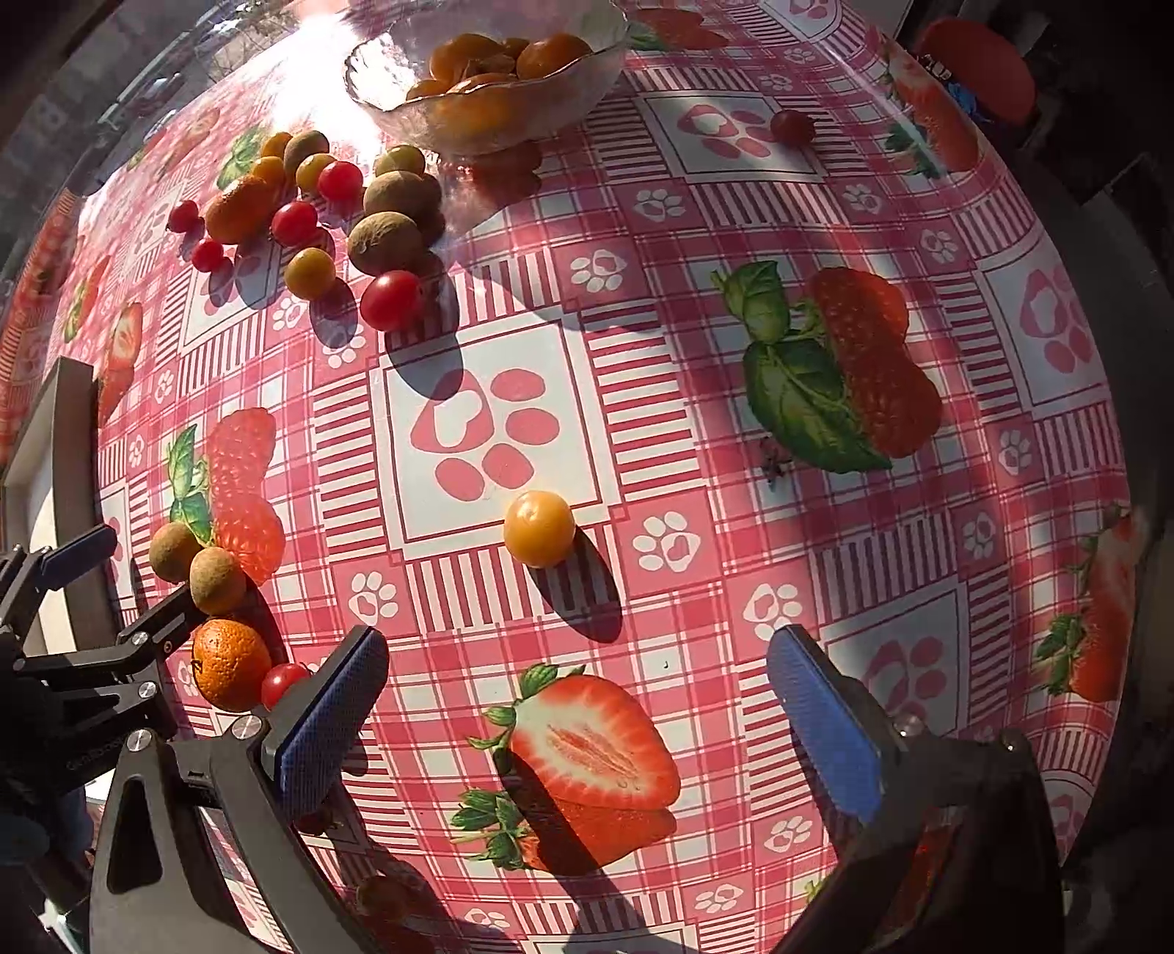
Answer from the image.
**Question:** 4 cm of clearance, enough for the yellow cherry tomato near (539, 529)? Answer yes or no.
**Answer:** Yes.

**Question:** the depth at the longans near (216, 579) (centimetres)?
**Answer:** Estimated at 12.7 cm.

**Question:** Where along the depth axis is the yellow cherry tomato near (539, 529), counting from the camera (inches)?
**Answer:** 4.8 in from the camera.

